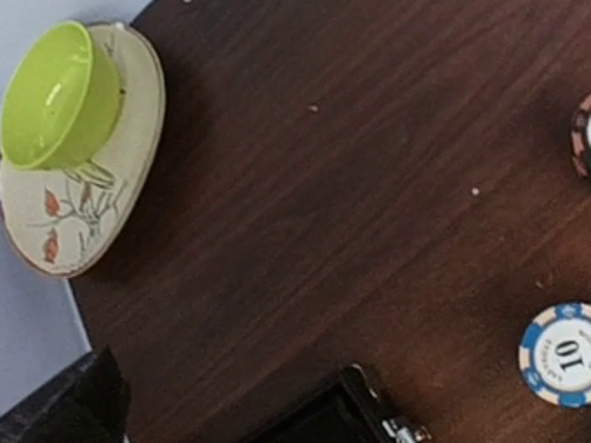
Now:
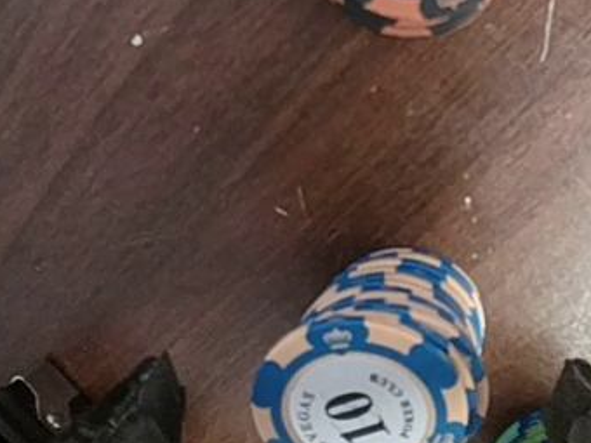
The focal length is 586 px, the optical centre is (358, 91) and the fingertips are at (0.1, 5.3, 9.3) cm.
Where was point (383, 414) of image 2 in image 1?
[582, 354]
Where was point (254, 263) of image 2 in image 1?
[520, 312]
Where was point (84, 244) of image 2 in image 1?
[420, 297]
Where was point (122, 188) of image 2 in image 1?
[452, 267]
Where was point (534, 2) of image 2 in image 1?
out of view
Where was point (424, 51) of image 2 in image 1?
out of view
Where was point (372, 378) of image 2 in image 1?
[580, 333]
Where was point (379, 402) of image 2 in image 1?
[581, 347]
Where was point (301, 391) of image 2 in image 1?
[546, 339]
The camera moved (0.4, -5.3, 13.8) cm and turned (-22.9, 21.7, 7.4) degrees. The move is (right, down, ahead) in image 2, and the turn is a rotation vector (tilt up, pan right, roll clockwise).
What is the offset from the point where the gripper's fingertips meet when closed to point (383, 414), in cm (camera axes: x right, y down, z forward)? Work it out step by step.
Same point in image 1: (582, 354)
Lens distortion: significant, but it mostly cancels in the depth
Corrected for the turn = (582, 354) rotated by (22.9, -21.7, -7.4) degrees = (353, 81)
Parallax in y = 81 - 414 = -333 px
Pixels from centre = 81 - 91 = -10 px
Depth = (focal length * move down - pixels from centre * move ahead) / parallax = (586 * (-5.3) - (-10) * 13.8) / (-333) = (-3105.8 - (-138)) / (-333) = -2967.8 / (-333) = 8.9 cm
Right of the camera ≈ 0.4 cm
Down from the camera ≈ 5.5 cm
Offset = (right, down, depth) - fingertips = (0.4, 5.5, 8.9) - (0.1, 5.3, 9.3) = (0.3, 0.2, -0.4) cm
If I closed now, would that point be between the fingertips? yes
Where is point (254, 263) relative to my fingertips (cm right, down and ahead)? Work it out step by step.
Same point in image 1: (520, 312)
Lens distortion: too large to triangulate
Estimated depth ≈ 14.1 cm
Right of the camera ≈ -2.6 cm
Down from the camera ≈ 4.3 cm
Offset = (right, down, depth) - fingertips = (-2.6, 4.3, 14.1) - (0.1, 5.3, 9.3) = (-2.7, -1.0, 4.8) cm
If I closed now, would that point be between the fingertips? no
